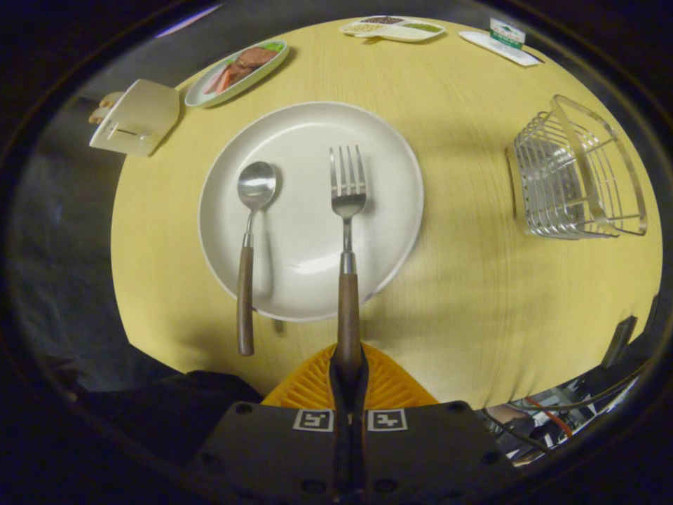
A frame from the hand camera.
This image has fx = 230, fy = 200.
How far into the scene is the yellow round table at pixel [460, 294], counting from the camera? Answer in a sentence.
The distance between the lens and the yellow round table at pixel [460, 294] is 6.7 in.
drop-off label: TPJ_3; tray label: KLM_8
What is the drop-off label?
TPJ_3
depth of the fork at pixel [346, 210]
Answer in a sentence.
From the lens, the fork at pixel [346, 210] is about 6.0 in away.
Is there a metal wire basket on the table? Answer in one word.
Yes
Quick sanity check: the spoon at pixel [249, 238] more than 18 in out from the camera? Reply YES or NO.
NO.
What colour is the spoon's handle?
Brown
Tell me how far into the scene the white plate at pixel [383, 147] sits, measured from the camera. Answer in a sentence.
The white plate at pixel [383, 147] has a depth from the camera of 6.9 in.
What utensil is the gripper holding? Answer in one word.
Fork
